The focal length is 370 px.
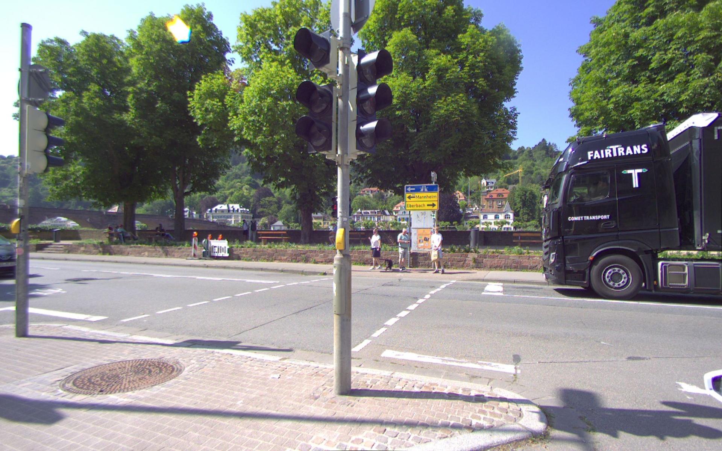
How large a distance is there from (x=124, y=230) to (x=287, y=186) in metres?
13.3

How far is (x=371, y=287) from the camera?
9.76m

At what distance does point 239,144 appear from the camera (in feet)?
78.8

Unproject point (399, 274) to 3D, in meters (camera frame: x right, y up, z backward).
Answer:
(1.32, -1.65, -13.79)

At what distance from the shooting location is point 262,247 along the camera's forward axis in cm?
1940

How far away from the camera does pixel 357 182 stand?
2184 centimetres

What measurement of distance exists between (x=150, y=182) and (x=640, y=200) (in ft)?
112

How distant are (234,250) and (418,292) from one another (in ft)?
45.8

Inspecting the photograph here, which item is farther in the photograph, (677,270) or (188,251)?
(188,251)

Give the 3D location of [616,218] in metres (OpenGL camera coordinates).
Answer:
(5.94, 0.22, -8.68)

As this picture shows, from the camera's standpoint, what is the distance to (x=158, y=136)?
25198 millimetres

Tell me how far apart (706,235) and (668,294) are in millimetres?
1653

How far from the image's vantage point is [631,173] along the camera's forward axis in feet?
28.2

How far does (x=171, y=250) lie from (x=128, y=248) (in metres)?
3.73

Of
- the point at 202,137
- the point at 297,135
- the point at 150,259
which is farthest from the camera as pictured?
the point at 202,137

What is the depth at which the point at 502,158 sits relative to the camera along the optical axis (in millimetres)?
18963

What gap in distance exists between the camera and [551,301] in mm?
7735

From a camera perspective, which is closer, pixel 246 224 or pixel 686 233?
pixel 686 233

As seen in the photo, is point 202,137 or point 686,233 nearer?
point 686,233

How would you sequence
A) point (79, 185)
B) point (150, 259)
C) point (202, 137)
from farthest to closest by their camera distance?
point (79, 185)
point (202, 137)
point (150, 259)

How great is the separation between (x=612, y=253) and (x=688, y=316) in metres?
2.44

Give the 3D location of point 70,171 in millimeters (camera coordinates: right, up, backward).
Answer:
(-23376, 4370, -29469)

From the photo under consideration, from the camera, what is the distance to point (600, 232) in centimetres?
887
